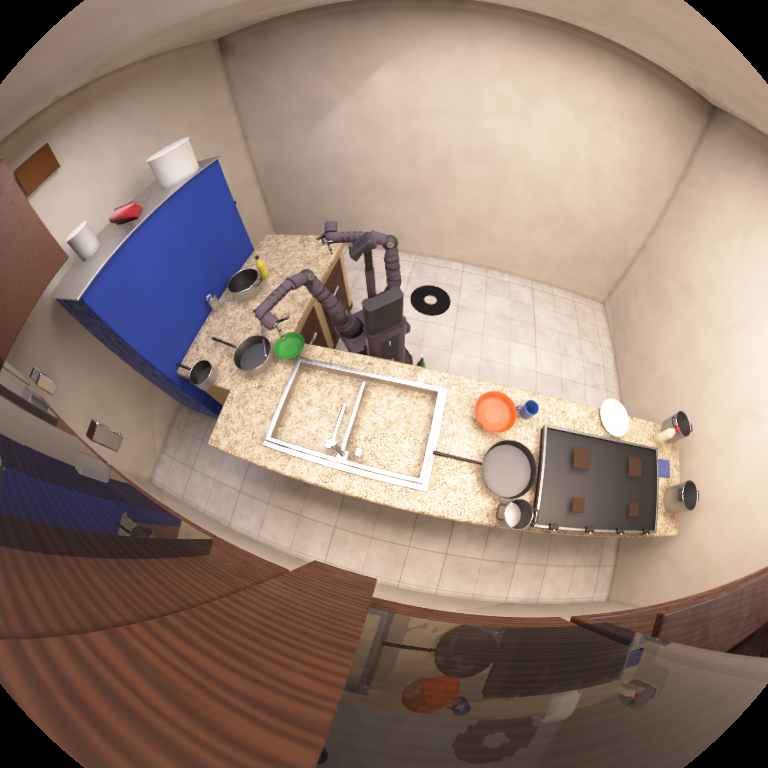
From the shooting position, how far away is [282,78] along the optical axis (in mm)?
1574

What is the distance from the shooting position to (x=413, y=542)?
203.8 cm

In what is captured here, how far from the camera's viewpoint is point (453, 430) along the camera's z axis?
1511 millimetres

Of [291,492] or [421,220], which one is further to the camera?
[421,220]

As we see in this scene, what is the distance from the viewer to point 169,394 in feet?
7.436

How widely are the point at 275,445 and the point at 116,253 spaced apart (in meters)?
1.439

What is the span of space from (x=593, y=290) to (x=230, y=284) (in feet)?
13.138

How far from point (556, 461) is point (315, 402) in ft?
4.500

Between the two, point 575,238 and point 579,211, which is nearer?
point 579,211

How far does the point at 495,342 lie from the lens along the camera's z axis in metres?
2.813

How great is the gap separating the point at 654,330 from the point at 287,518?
3.799 meters

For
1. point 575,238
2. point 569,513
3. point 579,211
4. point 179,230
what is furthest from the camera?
point 575,238

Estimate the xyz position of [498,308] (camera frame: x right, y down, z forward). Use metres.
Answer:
(1.268, -0.836, 3.012)

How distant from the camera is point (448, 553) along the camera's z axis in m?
1.983

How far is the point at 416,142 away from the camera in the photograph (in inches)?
82.97

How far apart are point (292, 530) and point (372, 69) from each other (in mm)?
3989

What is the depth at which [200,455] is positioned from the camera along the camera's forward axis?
2377 mm

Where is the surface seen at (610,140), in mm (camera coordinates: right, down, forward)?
(1997, -2147, 1375)

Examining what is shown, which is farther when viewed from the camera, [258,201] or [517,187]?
[258,201]

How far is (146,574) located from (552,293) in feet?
13.106

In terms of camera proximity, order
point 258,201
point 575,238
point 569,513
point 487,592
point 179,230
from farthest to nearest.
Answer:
point 258,201 > point 575,238 > point 487,592 > point 179,230 > point 569,513

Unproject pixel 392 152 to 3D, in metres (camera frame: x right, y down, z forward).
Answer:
(0.083, -2.274, 2.260)

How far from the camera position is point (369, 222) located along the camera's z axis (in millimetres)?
3139
